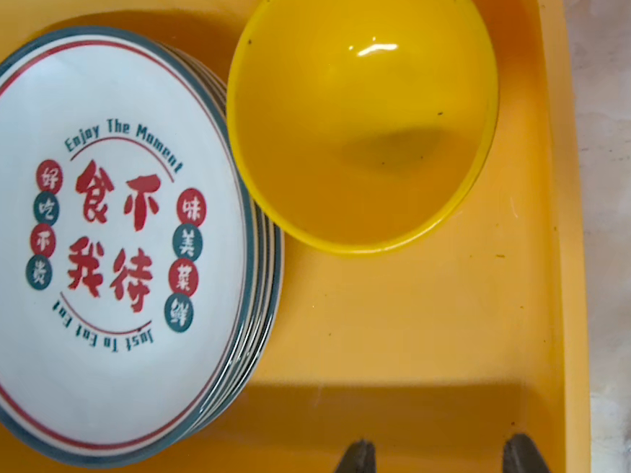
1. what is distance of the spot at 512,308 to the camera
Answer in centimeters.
Somewhere near 21.6 centimeters.
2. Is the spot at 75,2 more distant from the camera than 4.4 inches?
Yes
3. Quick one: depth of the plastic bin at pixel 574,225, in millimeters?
Around 139 millimeters.
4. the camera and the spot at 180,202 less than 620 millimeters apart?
Yes
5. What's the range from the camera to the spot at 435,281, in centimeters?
Maybe 23.3 centimeters.
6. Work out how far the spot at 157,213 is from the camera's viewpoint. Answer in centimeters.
About 27.3 centimeters from the camera.
